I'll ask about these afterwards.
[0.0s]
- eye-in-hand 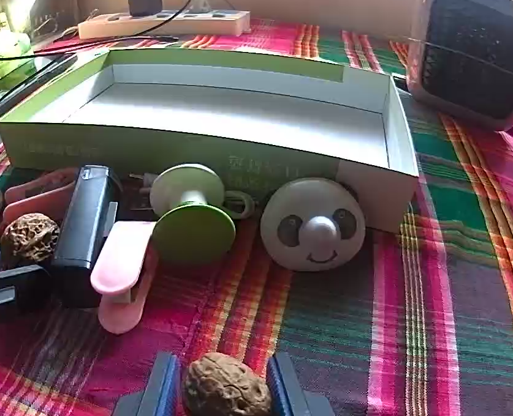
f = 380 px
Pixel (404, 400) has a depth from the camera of 0.116 meters.
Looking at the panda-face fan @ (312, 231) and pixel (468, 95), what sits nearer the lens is the panda-face fan @ (312, 231).
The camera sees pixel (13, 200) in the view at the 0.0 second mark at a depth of 0.174 meters.
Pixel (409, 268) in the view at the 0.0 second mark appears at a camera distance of 0.166 meters.
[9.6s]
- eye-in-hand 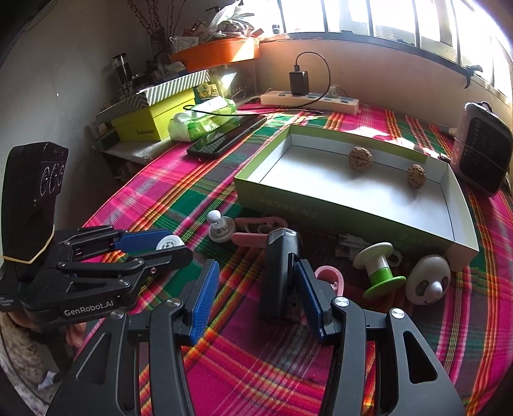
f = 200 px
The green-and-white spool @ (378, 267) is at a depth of 0.112 meters.
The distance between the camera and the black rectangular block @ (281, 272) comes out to 0.120 meters.
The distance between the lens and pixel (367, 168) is 0.210 meters.
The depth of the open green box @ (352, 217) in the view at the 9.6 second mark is 0.138 meters.
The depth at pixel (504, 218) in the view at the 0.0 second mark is 0.205 meters.
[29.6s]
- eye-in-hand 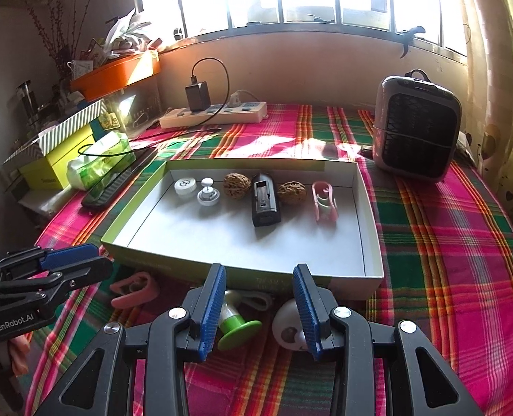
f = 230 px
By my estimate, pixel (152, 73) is 0.496 meters from the camera.
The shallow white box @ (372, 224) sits 0.165 meters from the camera.
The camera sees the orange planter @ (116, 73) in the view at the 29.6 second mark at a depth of 0.398 meters.
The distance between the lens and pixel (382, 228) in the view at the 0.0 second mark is 0.183 meters.
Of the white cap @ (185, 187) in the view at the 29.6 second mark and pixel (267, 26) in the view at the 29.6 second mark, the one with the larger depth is pixel (267, 26) in the view at the 29.6 second mark.
